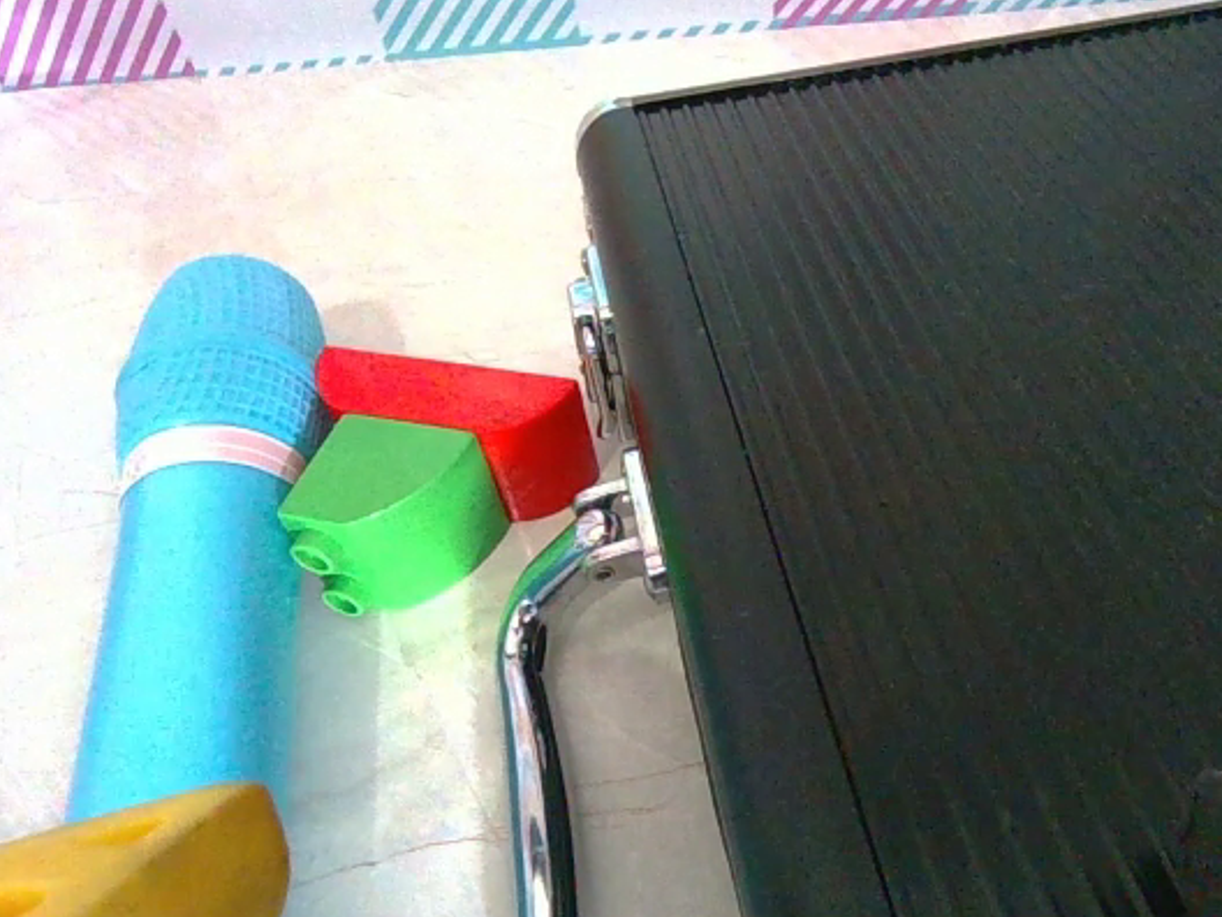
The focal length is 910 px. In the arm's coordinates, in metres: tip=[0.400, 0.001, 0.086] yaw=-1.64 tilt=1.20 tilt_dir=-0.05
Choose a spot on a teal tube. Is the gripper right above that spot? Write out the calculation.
Teal tube: pixel (188, 556)
Spot straight below the gripper: (739, 872)
Gap right in the picture ≈ -0.103 m
Gap up in the picture ≈ 0.067 m
Picture right, in the arm's axes = (cos(yaw), sin(yaw)) = (cos(-1.64), sin(-1.64)) = (-0.069, -0.998)
Picture up, in the arm's axes = (-sin(yaw), cos(yaw)) = (0.998, -0.069)
Move = gap right * picture right + gap up * picture up = -0.103 * (-0.069, -0.998) + 0.067 * (0.998, -0.069) = (0.074, 0.098) m
Goal = tip + move = (0.400, 0.001) + (0.074, 0.098) = (0.474, 0.099) m
Distance to move = sqrt(0.074^2 + 0.098^2) = 0.123 m
Lined up (within 0.02 m)? 0.123 >= 0.02, so no
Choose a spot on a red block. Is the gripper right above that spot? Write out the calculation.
Red block: pixel (466, 415)
Spot straight below the gripper: (739, 872)
Gap right in the picture ≈ -0.058 m
Gap up in the picture ≈ 0.106 m
Picture right, in the arm's axes = (cos(yaw), sin(yaw)) = (cos(-1.64), sin(-1.64)) = (-0.069, -0.998)
Picture up, in the arm's axes = (-sin(yaw), cos(yaw)) = (0.998, -0.069)
Move = gap right * picture right + gap up * picture up = -0.058 * (-0.069, -0.998) + 0.106 * (0.998, -0.069) = (0.110, 0.051) m
Goal = tip + move = (0.400, 0.001) + (0.110, 0.051) = (0.510, 0.052) m
Distance to move = sqrt(0.110^2 + 0.051^2) = 0.121 m
Lined up (within 0.02 m)? 0.121 >= 0.02, so no
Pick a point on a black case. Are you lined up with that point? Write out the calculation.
Black case: pixel (1033, 392)
Spot straight below the gripper: (739, 872)
Gap right in the picture ≈ 0.047 m
Gap up in the picture ≈ 0.070 m
Picture right, in the arm's axes = (cos(yaw), sin(yaw)) = (cos(-1.64), sin(-1.64)) = (-0.069, -0.998)
Picture up, in the arm's axes = (-sin(yaw), cos(yaw)) = (0.998, -0.069)
Move = gap right * picture right + gap up * picture up = 0.047 * (-0.069, -0.998) + 0.070 * (0.998, -0.069) = (0.067, -0.052) m
Goal = tip + move = (0.400, 0.001) + (0.067, -0.052) = (0.467, -0.051) m
Distance to move = sqrt(0.067^2 + (-0.052)^2) = 0.085 m
Lined up (within 0.02 m)? 0.085 >= 0.02, so no
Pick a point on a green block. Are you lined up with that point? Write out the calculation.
Green block: pixel (389, 519)
Spot straight below the gripper: (739, 872)
Gap right in the picture ≈ -0.071 m
Gap up in the picture ≈ 0.081 m
Picture right, in the arm's axes = (cos(yaw), sin(yaw)) = (cos(-1.64), sin(-1.64)) = (-0.069, -0.998)
Picture up, in the arm's axes = (-sin(yaw), cos(yaw)) = (0.998, -0.069)
Move = gap right * picture right + gap up * picture up = -0.071 * (-0.069, -0.998) + 0.081 * (0.998, -0.069) = (0.086, 0.065) m
Goal = tip + move = (0.400, 0.001) + (0.086, 0.065) = (0.486, 0.066) m
Distance to move = sqrt(0.086^2 + 0.065^2) = 0.108 m
Lined up (within 0.02 m)? 0.108 >= 0.02, so no
